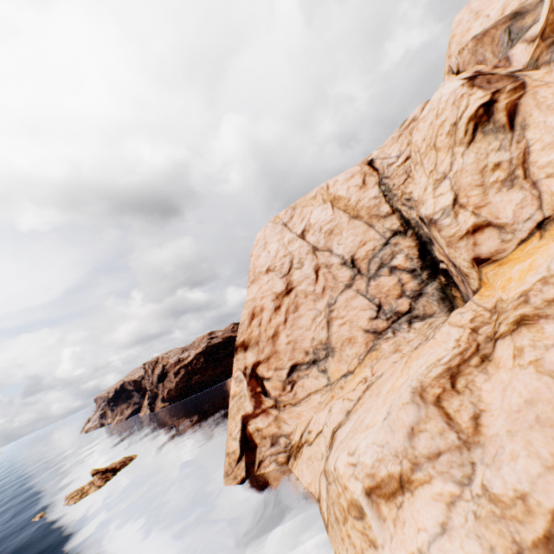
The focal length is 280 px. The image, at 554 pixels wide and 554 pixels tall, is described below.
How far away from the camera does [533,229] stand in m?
15.1

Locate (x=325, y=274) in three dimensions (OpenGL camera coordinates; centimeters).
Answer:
(641, 28, -3628)

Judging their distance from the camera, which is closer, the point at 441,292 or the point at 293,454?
the point at 293,454

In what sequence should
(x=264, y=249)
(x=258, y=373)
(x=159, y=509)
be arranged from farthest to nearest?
(x=264, y=249), (x=258, y=373), (x=159, y=509)

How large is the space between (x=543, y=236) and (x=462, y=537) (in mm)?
14107

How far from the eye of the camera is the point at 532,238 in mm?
15094

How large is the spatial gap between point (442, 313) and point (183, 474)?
3347 centimetres

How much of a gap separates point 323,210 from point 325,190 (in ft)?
8.85

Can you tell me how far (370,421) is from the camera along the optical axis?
50.0ft

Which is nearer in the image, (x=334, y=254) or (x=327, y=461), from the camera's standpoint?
(x=327, y=461)

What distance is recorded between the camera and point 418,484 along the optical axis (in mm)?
10445

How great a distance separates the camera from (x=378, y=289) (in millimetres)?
31109

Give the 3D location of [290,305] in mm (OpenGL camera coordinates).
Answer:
(1829, -3952, -37750)

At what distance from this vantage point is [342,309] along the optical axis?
108 feet

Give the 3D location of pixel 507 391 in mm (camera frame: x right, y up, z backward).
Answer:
(8816, -4383, -10586)

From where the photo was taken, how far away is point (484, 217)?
56.4ft

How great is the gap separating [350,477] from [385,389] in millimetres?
5452

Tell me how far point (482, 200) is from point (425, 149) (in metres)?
7.16

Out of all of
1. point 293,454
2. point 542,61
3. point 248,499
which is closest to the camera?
point 542,61

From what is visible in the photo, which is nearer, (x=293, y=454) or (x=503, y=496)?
(x=503, y=496)

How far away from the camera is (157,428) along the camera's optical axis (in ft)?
201

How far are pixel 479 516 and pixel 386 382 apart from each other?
33.1 feet

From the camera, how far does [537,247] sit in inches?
547
